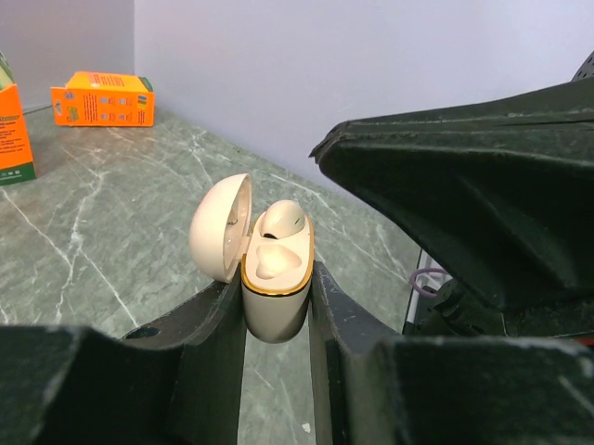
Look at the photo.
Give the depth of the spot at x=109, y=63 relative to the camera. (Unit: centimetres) 73.9
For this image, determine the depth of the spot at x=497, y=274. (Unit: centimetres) 11.0
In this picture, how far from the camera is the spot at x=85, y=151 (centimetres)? 59.5
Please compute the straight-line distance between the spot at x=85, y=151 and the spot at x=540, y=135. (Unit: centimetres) 66.0
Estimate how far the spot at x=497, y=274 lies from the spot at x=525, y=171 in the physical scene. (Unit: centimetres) 4.0
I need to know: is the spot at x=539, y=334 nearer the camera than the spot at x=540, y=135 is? No.
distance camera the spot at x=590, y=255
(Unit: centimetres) 9.2
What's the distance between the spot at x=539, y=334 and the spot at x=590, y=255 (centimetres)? 3.1
